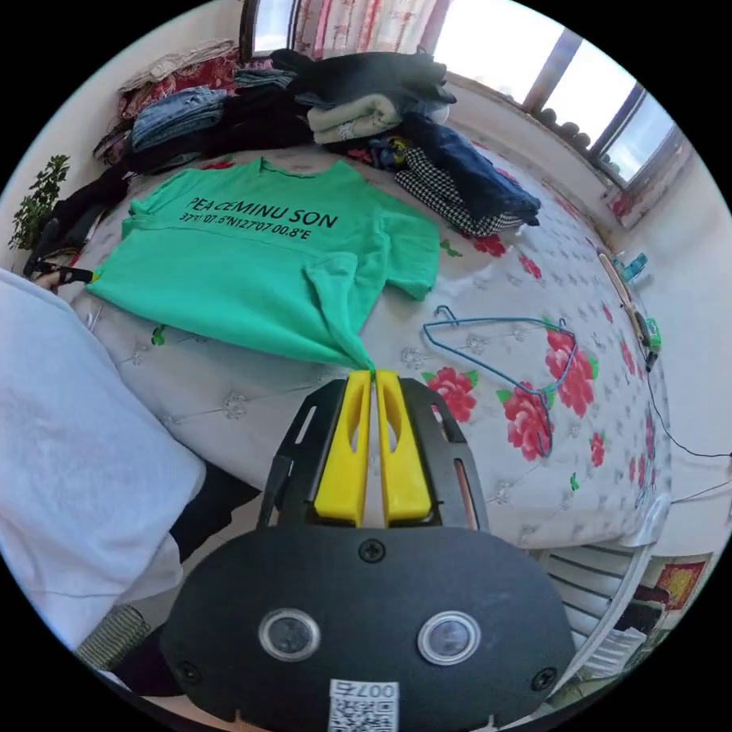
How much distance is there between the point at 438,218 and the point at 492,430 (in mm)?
510

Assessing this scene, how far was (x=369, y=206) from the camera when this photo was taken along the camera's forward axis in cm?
42.6

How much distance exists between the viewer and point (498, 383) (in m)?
0.366

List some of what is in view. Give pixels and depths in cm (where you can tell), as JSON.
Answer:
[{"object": "blue wire hanger", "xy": [498, 346]}, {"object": "green shirt", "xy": [250, 258], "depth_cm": 34.1}, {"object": "bed", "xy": [474, 434], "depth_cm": 32.7}]

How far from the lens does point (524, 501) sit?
11.98 inches

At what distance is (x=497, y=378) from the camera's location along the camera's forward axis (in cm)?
36.9

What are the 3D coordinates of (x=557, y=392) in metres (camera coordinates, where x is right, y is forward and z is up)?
(0.427, 0.394, -0.054)

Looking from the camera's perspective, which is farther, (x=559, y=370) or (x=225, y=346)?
(x=559, y=370)

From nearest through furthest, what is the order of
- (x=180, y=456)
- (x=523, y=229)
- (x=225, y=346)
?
(x=180, y=456) < (x=225, y=346) < (x=523, y=229)

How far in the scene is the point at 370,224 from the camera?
15.63 inches

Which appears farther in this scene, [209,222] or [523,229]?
[523,229]

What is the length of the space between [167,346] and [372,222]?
436 millimetres

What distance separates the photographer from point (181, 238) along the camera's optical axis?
0.336 m

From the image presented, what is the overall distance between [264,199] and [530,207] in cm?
63.9

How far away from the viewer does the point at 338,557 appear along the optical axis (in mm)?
41

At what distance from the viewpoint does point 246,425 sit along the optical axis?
0.876 ft

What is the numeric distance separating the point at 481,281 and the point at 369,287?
0.269 meters

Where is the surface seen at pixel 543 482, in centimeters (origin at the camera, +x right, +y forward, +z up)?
(35.1, 32.3, -22.1)
